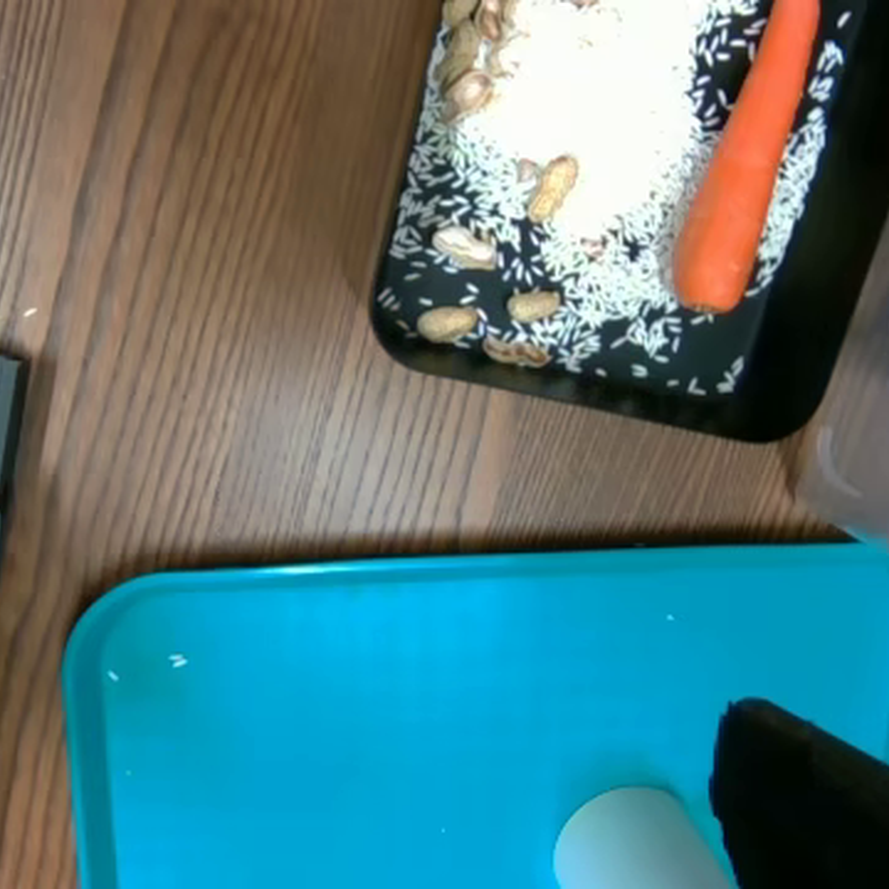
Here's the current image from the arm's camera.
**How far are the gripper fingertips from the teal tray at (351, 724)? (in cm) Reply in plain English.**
The teal tray at (351, 724) lies roughly 30 cm from the fingertips.

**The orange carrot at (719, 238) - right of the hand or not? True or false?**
True.

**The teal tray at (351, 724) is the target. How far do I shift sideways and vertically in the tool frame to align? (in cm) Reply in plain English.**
Aligning the claw with the teal tray at (351, 724) in the gripper frame takes 1 cm right and 21 cm down.

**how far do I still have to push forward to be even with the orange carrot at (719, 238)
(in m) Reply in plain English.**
In the gripper's forward direction, the gap from the tips to the orange carrot at (719, 238) measures 0.24 m.

